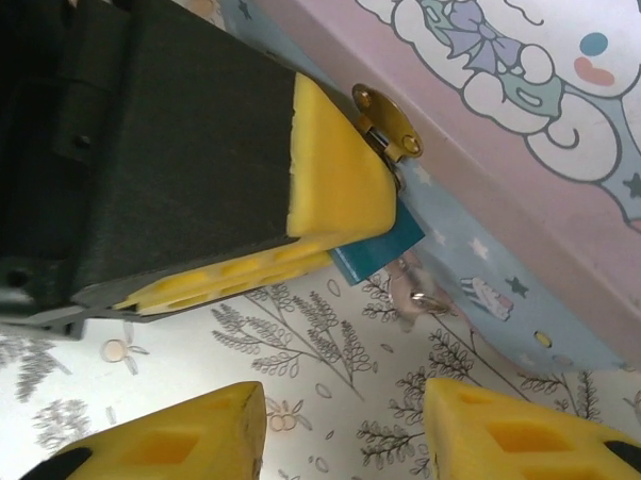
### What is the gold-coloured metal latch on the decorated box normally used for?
Fastening the box shut

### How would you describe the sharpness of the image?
The image is somewhat soft, although the main shapes remain clear.

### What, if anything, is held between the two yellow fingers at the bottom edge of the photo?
Nothing; they are empty

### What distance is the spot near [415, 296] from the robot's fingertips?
69 mm

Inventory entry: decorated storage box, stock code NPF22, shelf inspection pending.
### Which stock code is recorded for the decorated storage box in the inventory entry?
NPF22

